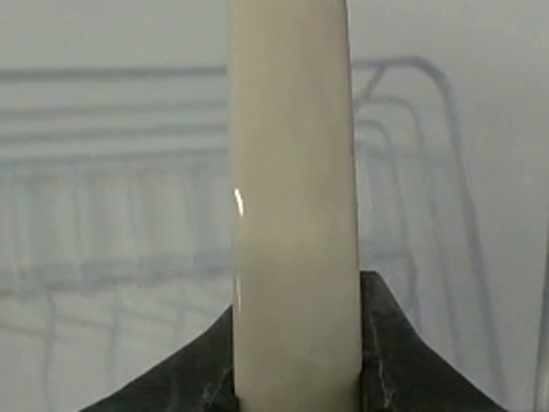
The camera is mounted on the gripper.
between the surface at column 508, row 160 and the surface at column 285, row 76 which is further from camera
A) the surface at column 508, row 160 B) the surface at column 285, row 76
A) the surface at column 508, row 160
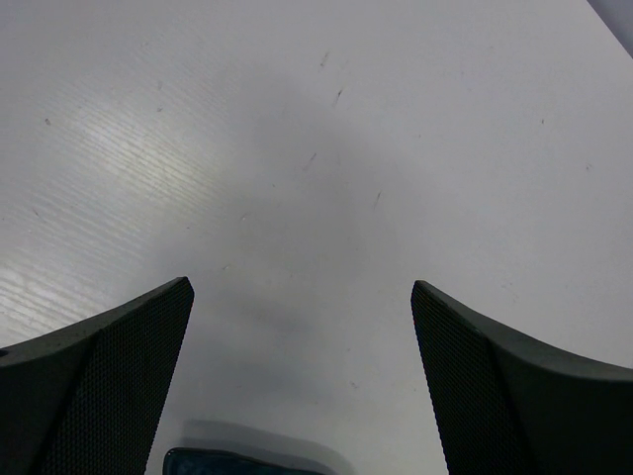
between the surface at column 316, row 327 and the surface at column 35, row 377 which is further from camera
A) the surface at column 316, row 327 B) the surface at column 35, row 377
A) the surface at column 316, row 327
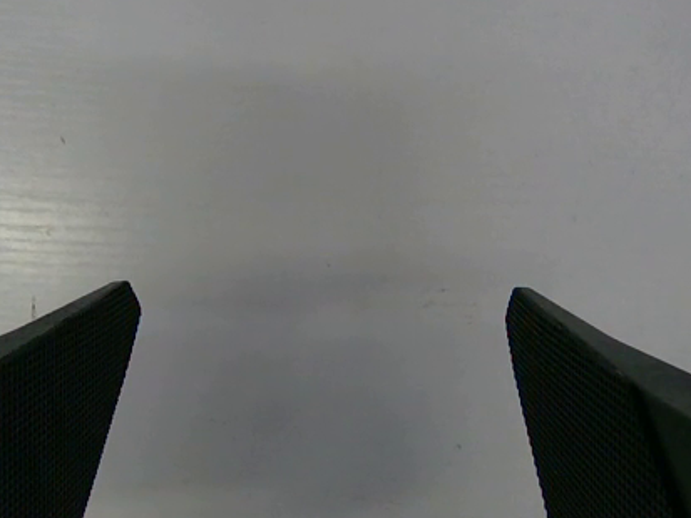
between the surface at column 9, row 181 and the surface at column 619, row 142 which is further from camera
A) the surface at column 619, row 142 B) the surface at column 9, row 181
A) the surface at column 619, row 142
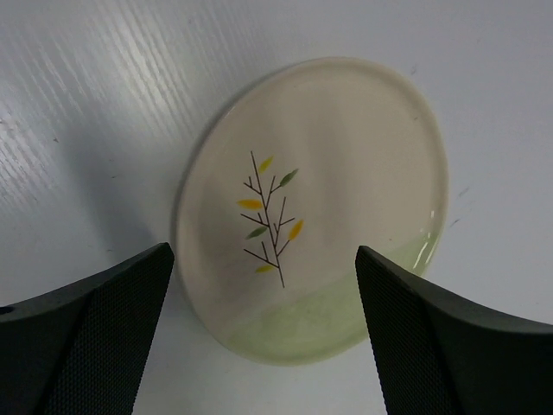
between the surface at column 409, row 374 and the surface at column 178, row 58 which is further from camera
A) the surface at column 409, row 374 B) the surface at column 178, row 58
B) the surface at column 178, row 58
